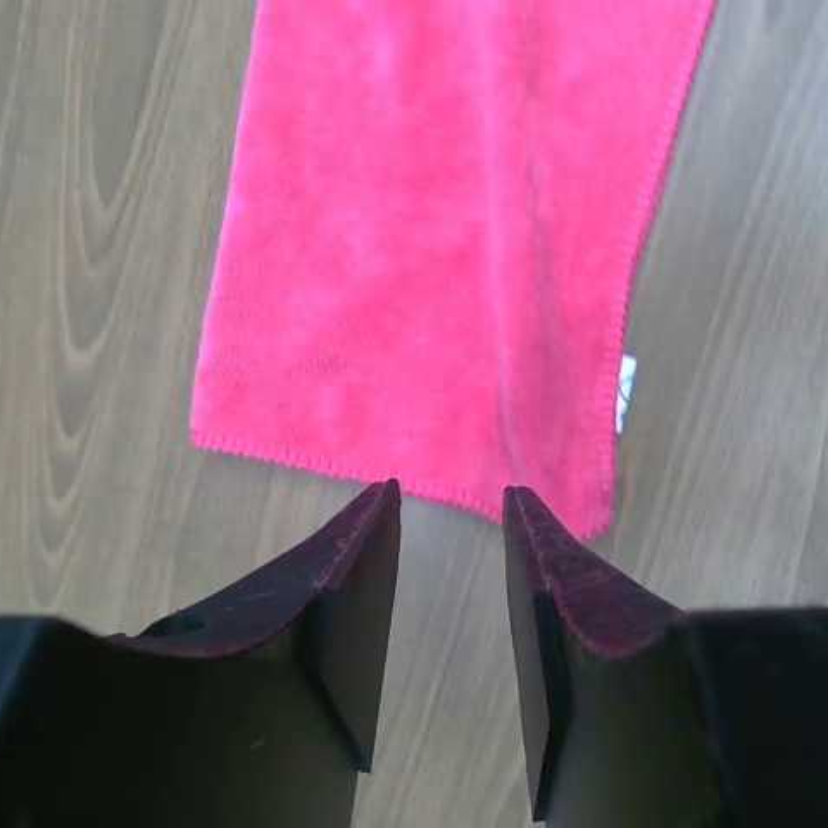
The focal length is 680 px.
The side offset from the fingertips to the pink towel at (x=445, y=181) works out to four millimetres left.
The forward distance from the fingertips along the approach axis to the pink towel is one hundred twenty-six millimetres.
